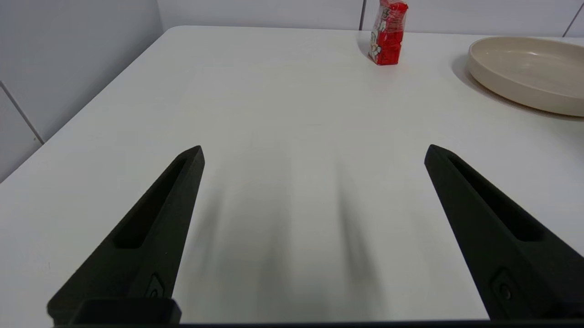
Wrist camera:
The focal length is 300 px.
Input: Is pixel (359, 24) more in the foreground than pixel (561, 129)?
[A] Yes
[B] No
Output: B
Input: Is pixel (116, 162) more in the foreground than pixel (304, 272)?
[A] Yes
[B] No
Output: B
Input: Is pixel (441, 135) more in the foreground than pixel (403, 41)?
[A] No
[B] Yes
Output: B
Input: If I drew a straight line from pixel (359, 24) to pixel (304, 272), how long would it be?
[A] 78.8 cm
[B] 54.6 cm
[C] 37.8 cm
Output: B
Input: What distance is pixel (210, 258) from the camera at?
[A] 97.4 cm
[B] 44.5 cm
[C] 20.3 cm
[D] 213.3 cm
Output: C
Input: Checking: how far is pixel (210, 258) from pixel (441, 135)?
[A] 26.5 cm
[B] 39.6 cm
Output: A
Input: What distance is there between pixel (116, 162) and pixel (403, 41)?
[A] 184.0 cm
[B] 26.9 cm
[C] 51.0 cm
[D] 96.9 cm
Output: C
